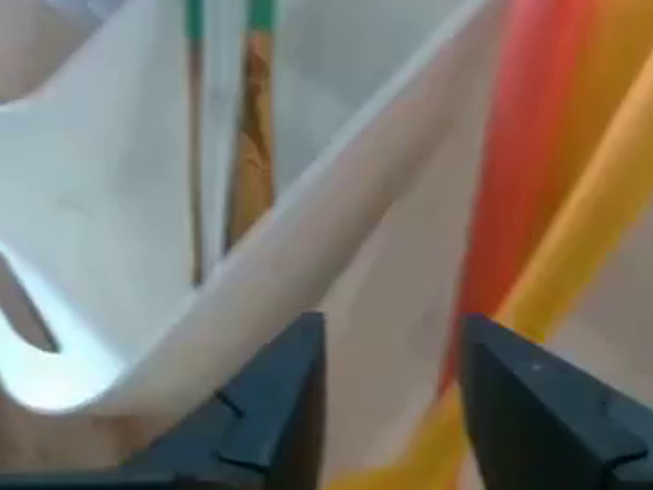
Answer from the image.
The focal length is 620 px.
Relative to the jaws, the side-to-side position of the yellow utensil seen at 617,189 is 4 centimetres to the right.
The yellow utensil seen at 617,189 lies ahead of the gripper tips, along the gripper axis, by 2 centimetres.
